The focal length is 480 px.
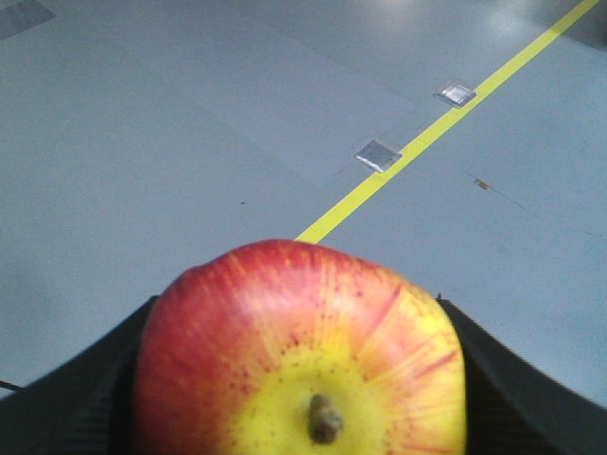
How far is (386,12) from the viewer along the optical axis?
2.139 m

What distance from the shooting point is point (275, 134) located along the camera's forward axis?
165.8 cm

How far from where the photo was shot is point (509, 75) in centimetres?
183.6

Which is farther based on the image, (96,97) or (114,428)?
(96,97)

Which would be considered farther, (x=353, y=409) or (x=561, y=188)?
(x=561, y=188)

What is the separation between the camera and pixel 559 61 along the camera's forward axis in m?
1.888

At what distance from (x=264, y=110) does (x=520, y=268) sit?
100.8 centimetres

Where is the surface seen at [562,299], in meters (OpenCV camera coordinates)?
(0.669, 0.187, 1.253)

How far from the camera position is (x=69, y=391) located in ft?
0.261

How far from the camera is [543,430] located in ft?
0.235

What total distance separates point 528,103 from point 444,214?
65.1 centimetres

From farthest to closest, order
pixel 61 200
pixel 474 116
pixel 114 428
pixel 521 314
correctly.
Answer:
pixel 474 116 → pixel 61 200 → pixel 521 314 → pixel 114 428

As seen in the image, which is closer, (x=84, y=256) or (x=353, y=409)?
(x=353, y=409)

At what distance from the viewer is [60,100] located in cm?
178.3

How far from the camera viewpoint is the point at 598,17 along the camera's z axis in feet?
6.839

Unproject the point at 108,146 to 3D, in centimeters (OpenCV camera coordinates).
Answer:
(-66.6, -27.7, 162.9)

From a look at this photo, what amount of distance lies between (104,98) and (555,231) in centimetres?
160.1

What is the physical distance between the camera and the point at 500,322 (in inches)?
47.86

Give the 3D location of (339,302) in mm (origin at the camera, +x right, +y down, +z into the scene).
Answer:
(7, 15, 93)

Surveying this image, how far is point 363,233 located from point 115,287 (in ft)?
2.310

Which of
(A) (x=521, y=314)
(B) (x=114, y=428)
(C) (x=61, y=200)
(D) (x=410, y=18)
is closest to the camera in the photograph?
(B) (x=114, y=428)

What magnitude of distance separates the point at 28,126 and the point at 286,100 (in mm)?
922

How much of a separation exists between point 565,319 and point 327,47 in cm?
136.5
